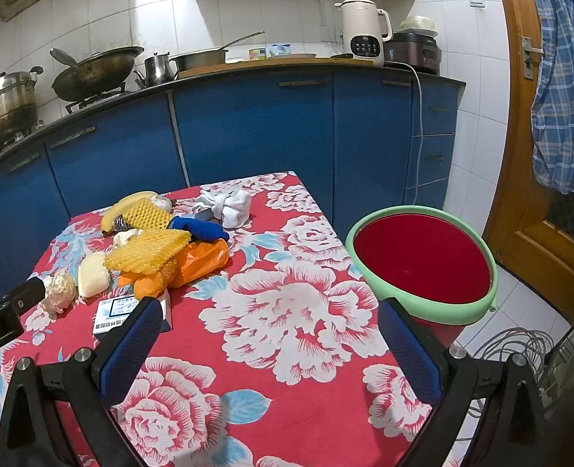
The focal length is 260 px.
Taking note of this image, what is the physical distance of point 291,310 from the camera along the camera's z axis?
9.72 inches

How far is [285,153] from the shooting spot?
0.732 meters

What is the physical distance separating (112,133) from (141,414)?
629mm

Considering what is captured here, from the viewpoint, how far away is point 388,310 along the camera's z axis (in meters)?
0.100

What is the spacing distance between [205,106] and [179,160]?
161mm

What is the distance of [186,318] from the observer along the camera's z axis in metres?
0.240

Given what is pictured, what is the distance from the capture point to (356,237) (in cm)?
37.6

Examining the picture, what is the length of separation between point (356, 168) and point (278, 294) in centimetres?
71.7

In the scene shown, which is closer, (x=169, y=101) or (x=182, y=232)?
(x=182, y=232)

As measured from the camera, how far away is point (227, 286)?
0.278 m

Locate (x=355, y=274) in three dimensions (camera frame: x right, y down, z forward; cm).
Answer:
(7.8, 4.6, 28.1)

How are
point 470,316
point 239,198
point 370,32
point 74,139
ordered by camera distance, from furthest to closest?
point 370,32, point 74,139, point 239,198, point 470,316

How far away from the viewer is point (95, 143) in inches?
19.30

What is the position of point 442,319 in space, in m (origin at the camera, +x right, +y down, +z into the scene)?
(0.169, 0.093, 0.227)

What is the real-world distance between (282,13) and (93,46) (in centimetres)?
89.1

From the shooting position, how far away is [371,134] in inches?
32.18

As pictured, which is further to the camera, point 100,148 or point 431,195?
point 431,195

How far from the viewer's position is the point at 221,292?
271 mm

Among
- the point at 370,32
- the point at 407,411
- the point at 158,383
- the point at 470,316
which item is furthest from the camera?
the point at 370,32

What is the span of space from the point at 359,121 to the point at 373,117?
6.4cm

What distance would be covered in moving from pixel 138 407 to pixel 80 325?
0.146 meters

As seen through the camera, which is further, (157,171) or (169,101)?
(157,171)

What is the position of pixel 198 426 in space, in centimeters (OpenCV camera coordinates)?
(-6.5, 15.0, 14.6)
